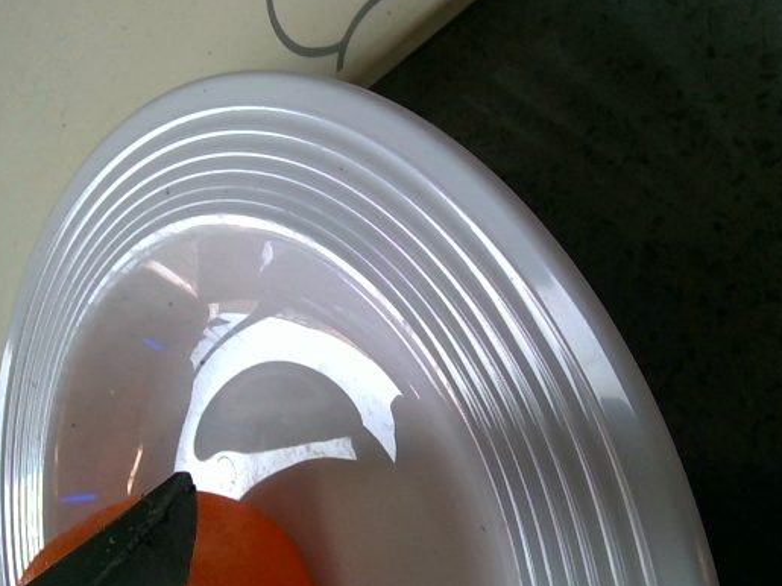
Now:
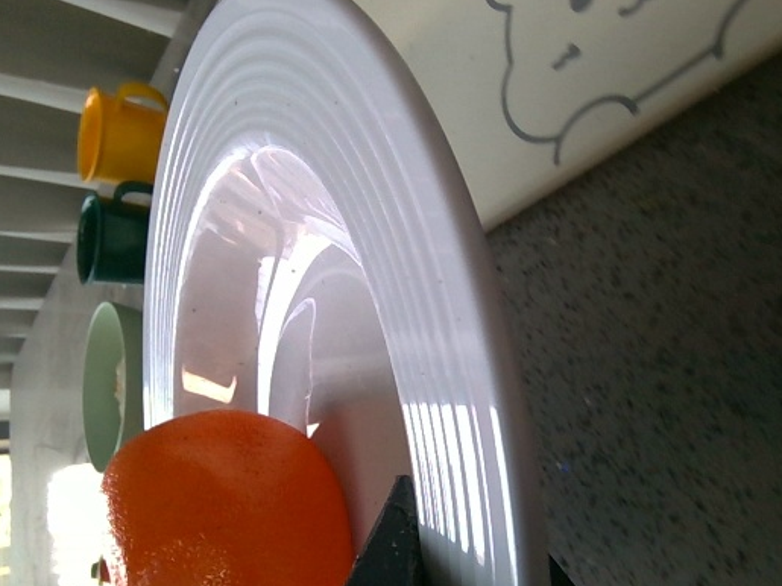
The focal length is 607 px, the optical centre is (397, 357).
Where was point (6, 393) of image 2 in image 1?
out of view
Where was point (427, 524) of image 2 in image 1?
moved
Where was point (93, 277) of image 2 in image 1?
out of view
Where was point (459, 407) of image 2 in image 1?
moved
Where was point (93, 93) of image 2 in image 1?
out of view
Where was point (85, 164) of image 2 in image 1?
out of view
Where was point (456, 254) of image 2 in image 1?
moved
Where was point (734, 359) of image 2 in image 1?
hidden
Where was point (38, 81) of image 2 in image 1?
out of view
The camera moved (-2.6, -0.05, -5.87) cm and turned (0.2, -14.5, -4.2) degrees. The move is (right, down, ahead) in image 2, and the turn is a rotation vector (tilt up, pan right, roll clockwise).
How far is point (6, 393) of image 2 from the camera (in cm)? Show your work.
Same point in image 1: out of view, so can't triangulate
Depth ≈ 130.7 cm
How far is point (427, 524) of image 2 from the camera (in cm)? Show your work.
Same point in image 1: it moved, so can't triangulate
Depth ≈ 7.8 cm
